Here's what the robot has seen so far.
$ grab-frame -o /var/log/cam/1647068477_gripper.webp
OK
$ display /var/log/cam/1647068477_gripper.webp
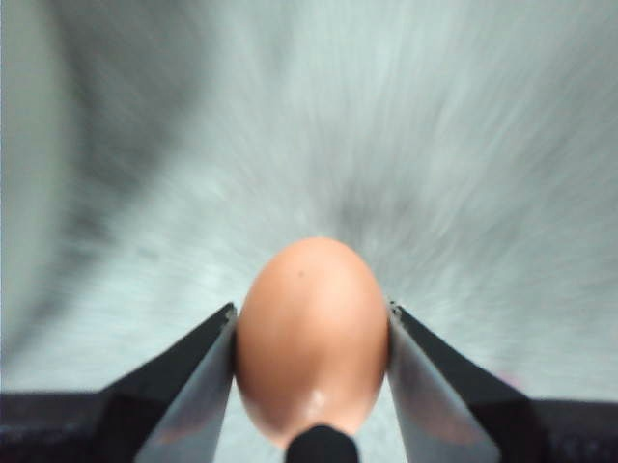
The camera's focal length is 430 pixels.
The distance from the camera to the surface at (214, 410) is 10.5 centimeters.
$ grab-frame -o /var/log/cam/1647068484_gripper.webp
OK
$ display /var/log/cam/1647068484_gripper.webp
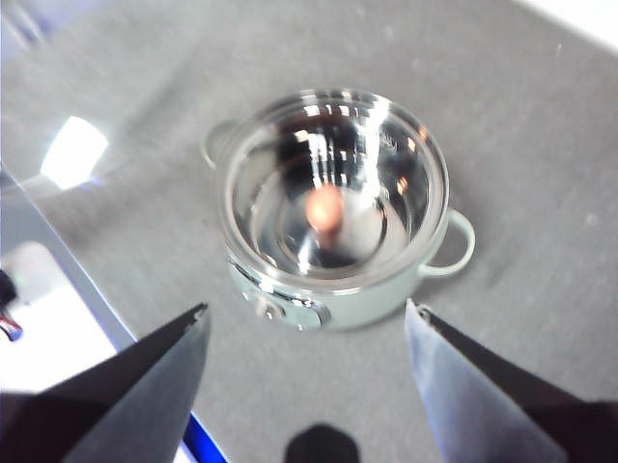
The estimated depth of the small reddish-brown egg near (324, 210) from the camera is 47.5 centimeters.
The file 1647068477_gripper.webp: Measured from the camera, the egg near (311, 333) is 10.4 centimeters away.
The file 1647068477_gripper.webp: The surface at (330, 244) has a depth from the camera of 12.5 centimeters.
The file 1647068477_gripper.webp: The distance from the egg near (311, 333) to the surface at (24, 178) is 11.5 centimeters.
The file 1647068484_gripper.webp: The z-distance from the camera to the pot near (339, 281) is 39.2 centimeters.
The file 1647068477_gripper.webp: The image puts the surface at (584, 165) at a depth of 17.4 centimeters.
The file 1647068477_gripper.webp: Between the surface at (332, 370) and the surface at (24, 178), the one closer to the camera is the surface at (332, 370).
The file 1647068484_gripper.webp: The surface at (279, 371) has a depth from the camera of 48.7 centimeters.
